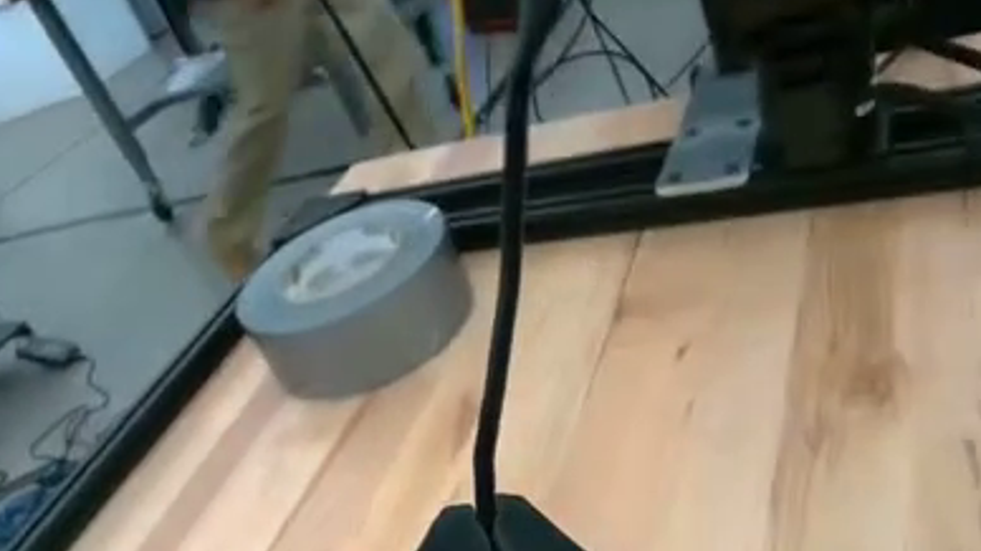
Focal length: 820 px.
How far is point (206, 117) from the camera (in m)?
3.759
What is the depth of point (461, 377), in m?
0.439
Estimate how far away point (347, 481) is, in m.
0.410
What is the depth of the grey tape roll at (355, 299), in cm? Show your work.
Physical size ≈ 12.4 cm
Opposite edges: (261, 350), (455, 253)
Size in the image = √((455 - 261)² + (350 - 253)²) = 217 px
Distance = focal length · physical size / size in the image = 820 · 12.4 / 217 = 46.9 cm
